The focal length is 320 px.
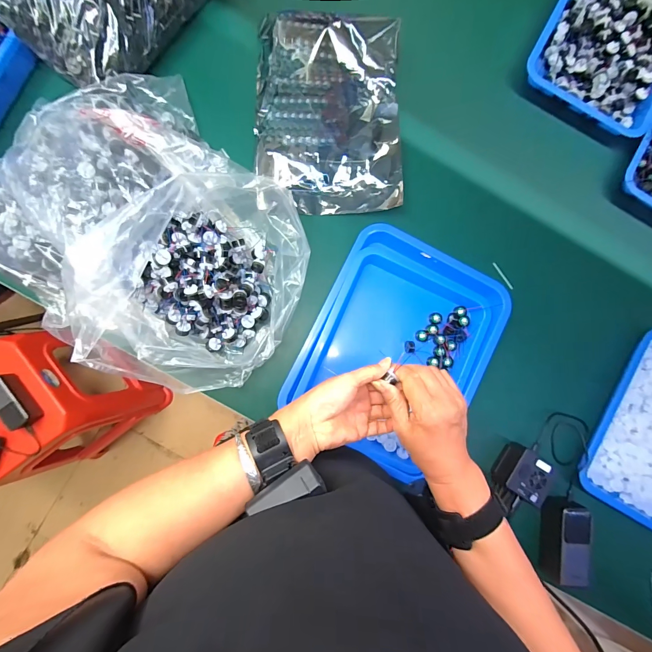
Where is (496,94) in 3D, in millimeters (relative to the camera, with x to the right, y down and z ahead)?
(339, -462, 667)

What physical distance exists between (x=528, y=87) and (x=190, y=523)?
0.88 m

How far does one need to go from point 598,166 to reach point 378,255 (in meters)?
0.47

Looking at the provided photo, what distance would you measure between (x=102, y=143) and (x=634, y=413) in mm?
998

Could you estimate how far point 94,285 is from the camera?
395 millimetres

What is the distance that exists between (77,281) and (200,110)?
50.4 cm

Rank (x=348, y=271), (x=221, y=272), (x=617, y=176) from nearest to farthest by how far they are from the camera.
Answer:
1. (x=221, y=272)
2. (x=348, y=271)
3. (x=617, y=176)

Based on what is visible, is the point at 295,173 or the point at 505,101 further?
the point at 505,101

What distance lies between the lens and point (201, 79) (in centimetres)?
66.5

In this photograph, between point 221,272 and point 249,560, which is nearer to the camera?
point 249,560

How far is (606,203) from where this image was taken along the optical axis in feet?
2.14

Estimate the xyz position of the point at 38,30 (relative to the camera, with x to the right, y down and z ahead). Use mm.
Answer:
(-451, -461, 496)

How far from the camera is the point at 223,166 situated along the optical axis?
50.5 cm

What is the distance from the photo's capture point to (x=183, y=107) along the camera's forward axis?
1.884ft

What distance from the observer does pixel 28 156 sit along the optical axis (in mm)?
464

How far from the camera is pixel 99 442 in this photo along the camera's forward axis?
1.10 metres

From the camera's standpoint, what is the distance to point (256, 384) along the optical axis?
560 millimetres

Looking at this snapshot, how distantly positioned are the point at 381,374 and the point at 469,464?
0.13 metres

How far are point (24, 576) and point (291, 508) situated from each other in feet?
0.62

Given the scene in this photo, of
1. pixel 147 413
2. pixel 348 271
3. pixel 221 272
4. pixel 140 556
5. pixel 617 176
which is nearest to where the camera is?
pixel 140 556

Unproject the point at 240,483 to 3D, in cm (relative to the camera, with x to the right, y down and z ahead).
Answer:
(-7.9, 14.4, 28.4)

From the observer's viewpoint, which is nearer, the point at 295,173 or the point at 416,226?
the point at 295,173

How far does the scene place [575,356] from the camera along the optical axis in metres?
0.63
